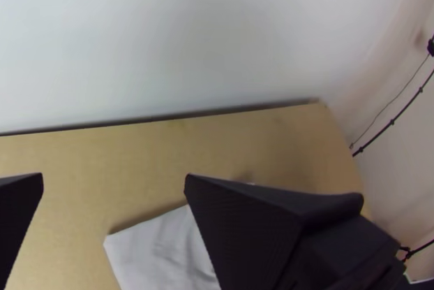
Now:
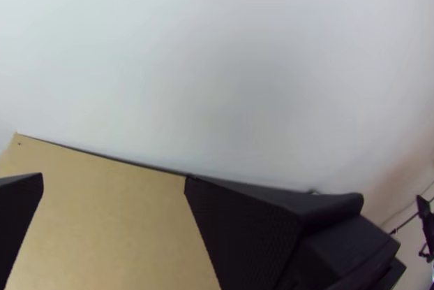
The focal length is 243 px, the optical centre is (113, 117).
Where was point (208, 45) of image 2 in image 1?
out of view
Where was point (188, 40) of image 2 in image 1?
out of view
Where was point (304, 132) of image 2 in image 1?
[244, 28]
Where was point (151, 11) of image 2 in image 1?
out of view
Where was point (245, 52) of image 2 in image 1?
out of view
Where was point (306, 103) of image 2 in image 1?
out of view
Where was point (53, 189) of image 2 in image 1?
out of view
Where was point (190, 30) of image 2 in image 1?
out of view
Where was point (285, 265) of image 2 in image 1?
on the gripper
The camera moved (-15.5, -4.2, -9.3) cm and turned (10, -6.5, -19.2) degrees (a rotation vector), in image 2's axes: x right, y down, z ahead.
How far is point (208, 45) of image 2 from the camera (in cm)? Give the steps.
Same point in image 1: out of view, so can't triangulate
Estimated depth ≈ 36.2 cm
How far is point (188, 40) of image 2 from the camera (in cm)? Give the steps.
Same point in image 1: out of view, so can't triangulate
Estimated depth ≈ 36.3 cm
